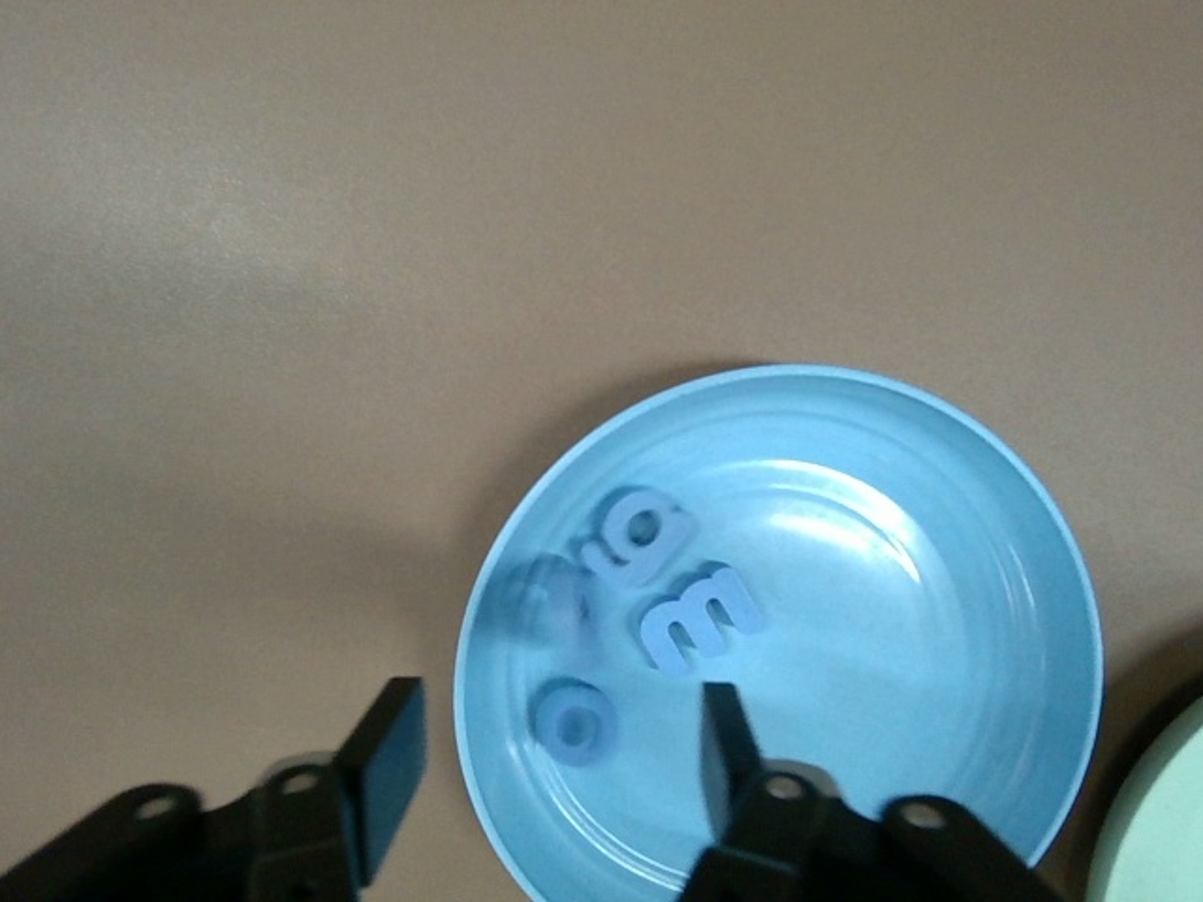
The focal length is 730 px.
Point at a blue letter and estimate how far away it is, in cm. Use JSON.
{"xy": [551, 598], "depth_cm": 22.4}
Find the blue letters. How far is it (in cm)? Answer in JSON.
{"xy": [649, 613], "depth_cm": 22.3}
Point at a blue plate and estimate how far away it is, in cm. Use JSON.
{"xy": [978, 489], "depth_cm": 22.2}
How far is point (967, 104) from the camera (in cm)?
22.8
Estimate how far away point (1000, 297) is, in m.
0.234
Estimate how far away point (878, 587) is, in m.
0.235
